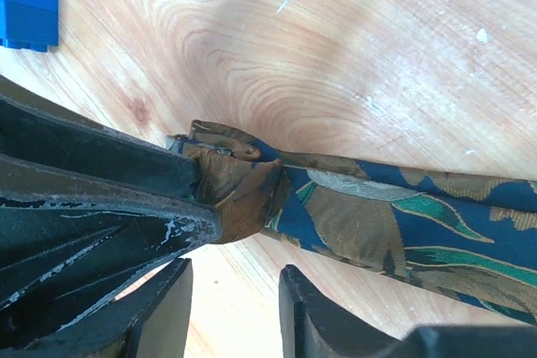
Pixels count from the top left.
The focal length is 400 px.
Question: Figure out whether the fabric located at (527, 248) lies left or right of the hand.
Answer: right

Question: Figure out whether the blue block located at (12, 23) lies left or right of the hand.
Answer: left

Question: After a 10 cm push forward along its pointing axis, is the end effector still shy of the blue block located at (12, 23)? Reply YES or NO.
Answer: YES

